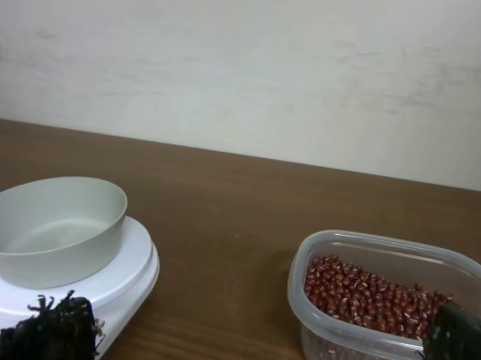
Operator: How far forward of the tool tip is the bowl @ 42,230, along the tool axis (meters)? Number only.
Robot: 0.214
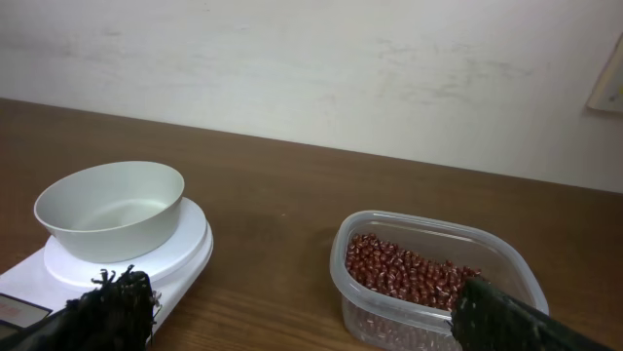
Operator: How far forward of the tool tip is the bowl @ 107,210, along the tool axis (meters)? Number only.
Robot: 0.215
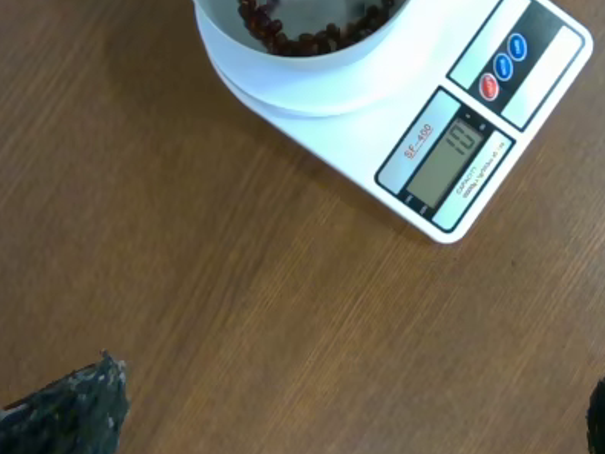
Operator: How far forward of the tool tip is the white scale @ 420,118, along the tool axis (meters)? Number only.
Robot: 0.214
